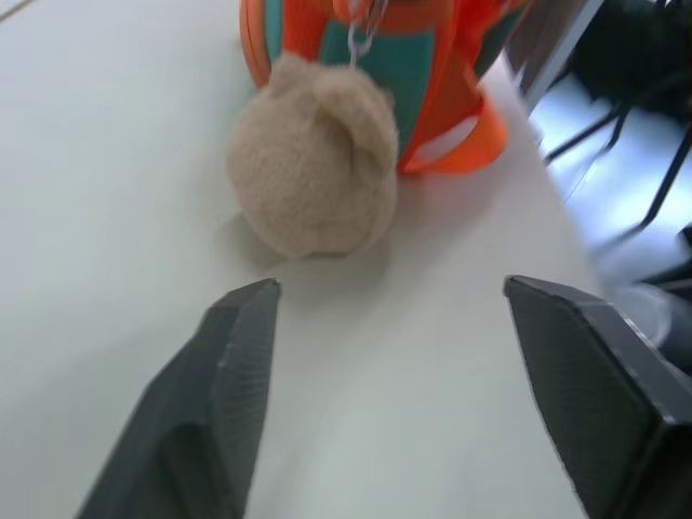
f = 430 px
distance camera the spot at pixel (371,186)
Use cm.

It's 16.1 cm away.

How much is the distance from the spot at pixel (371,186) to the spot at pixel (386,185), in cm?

I'd say 0.6 cm.

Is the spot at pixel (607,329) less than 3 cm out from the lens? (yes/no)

no

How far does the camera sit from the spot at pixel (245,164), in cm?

It's roughly 16.3 cm from the lens.

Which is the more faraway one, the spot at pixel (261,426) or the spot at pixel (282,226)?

The spot at pixel (282,226) is further away.

